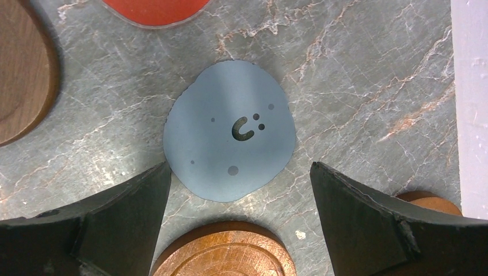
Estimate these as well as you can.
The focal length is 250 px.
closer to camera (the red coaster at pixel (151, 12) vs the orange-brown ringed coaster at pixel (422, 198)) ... the red coaster
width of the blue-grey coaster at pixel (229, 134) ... 3.4 inches
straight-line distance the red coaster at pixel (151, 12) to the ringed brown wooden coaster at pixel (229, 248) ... 5.9 inches
